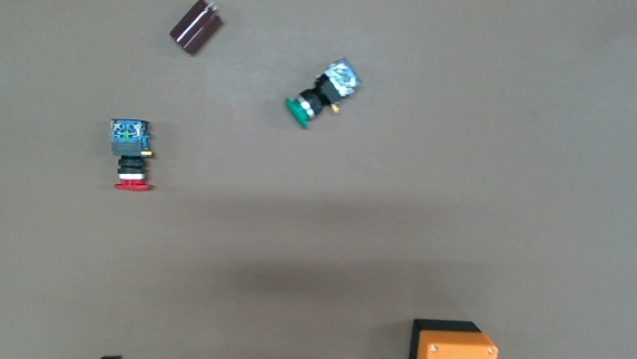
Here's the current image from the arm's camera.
the dark maroon ribbed block @ x=199, y=22 longest visible dimension: 5 cm
